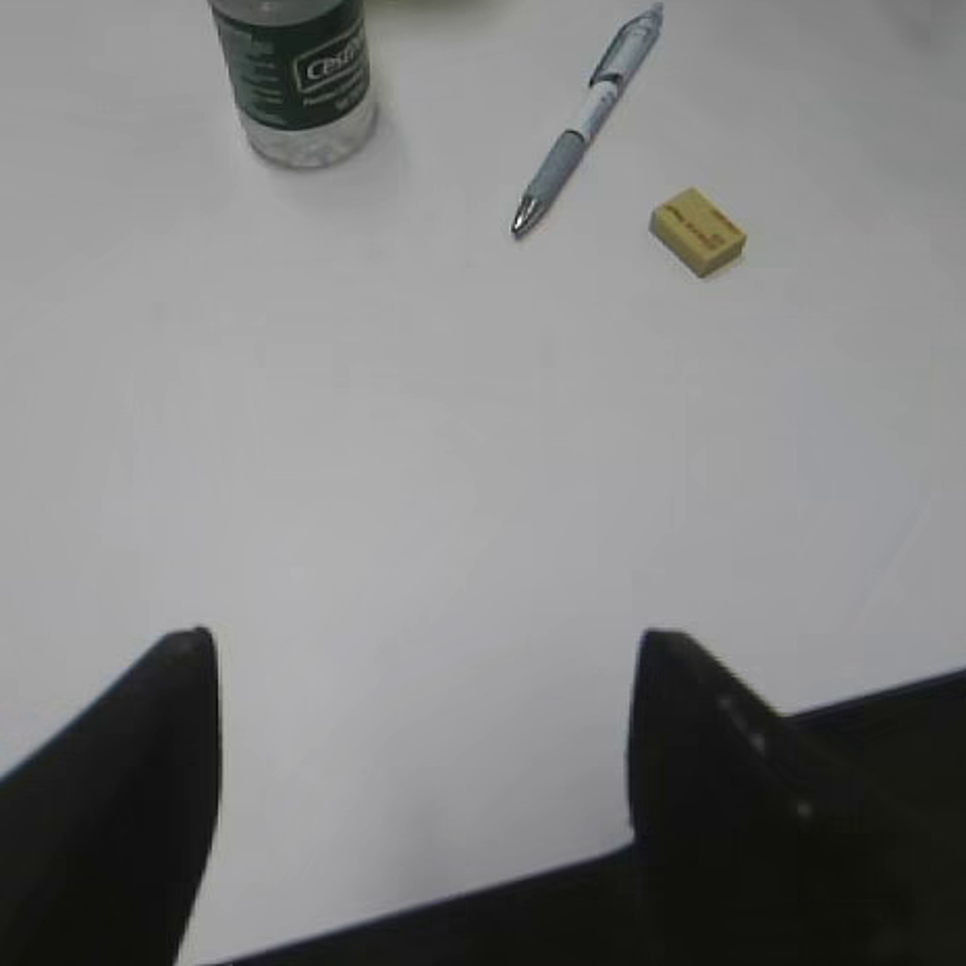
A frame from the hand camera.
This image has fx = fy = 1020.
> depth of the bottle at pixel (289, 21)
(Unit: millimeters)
approx. 371 mm
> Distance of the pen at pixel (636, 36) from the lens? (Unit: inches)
approx. 17.9 in
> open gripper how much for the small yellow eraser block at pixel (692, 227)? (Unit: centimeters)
approx. 3.3 cm
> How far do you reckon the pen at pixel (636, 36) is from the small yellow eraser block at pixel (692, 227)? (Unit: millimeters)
approx. 110 mm
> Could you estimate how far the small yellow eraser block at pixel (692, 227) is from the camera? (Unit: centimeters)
approx. 40.1 cm
